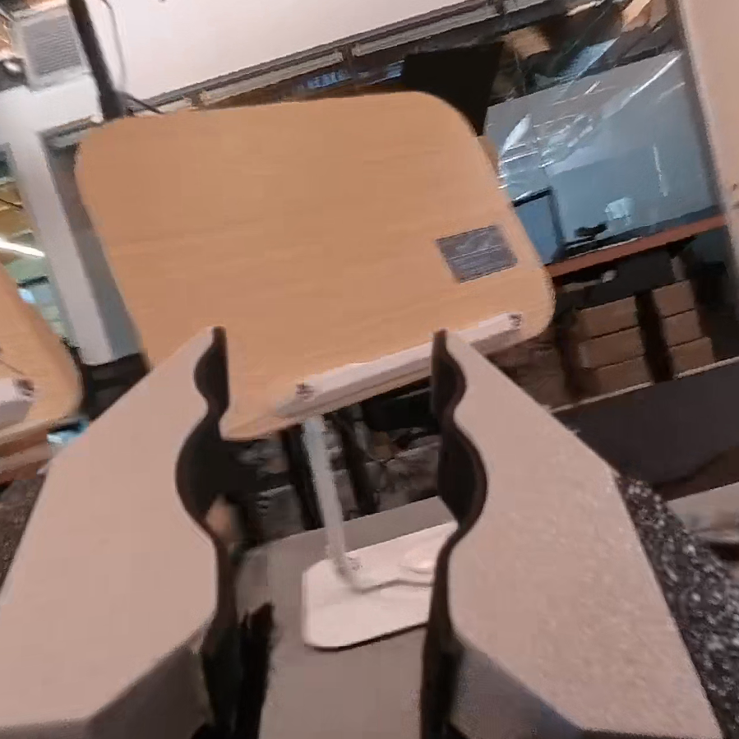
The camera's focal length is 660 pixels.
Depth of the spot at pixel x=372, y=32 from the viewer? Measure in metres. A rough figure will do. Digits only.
3.9
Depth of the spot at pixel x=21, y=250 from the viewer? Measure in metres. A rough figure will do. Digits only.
4.0
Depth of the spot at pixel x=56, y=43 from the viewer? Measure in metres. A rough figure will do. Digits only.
3.7
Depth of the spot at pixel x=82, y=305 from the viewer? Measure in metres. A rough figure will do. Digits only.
3.8
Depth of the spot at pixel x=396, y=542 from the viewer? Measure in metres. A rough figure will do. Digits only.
0.6
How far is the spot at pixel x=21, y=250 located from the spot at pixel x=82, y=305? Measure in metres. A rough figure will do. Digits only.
0.6
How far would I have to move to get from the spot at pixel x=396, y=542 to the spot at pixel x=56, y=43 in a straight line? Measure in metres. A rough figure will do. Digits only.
4.1
